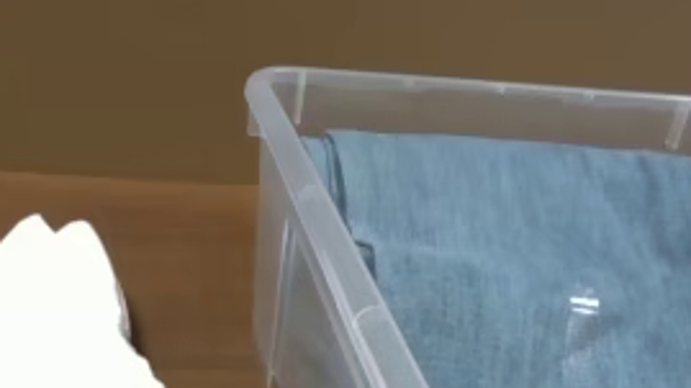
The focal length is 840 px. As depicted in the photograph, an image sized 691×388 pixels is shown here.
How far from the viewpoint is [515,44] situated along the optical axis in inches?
24.53

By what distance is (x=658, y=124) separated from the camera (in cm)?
49.5

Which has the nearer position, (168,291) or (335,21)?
(168,291)

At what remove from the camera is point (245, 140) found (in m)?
0.61

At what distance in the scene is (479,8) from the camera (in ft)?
1.99

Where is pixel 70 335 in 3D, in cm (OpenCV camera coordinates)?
(-12.0, 6.1, 34.8)

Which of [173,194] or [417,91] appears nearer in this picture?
[417,91]

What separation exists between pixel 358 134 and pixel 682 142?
0.625 ft

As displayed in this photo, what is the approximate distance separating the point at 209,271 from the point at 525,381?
0.760 feet

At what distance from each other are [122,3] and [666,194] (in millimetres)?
345

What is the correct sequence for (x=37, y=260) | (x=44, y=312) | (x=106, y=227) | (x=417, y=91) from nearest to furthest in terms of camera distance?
(x=44, y=312) → (x=37, y=260) → (x=417, y=91) → (x=106, y=227)

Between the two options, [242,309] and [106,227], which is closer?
[242,309]

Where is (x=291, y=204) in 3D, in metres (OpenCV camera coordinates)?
(-0.020, 0.004, 0.292)

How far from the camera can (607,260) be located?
38.6 centimetres

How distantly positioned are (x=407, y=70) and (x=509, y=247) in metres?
0.26

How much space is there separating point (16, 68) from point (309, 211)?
13.84 inches

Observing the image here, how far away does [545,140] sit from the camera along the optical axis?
1.568 ft

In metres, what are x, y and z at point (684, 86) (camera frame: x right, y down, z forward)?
(0.240, -0.076, 0.667)

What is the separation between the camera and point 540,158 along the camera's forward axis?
0.43 meters

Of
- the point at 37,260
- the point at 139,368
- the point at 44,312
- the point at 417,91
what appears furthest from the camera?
the point at 417,91

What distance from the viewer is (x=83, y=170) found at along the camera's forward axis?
593 mm

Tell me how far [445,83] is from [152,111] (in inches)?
8.88

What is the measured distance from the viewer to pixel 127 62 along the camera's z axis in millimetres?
567
